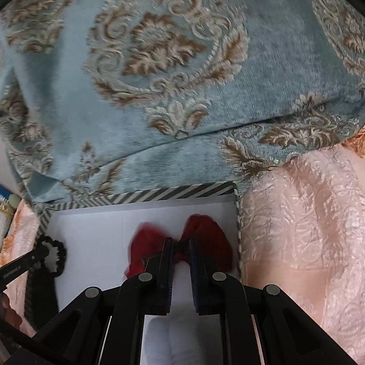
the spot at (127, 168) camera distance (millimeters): 233
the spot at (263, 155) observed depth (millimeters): 164
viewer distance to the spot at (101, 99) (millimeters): 203
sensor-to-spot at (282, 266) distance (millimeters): 113
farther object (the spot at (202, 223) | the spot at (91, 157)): spot at (91, 157)
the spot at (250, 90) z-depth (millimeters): 168
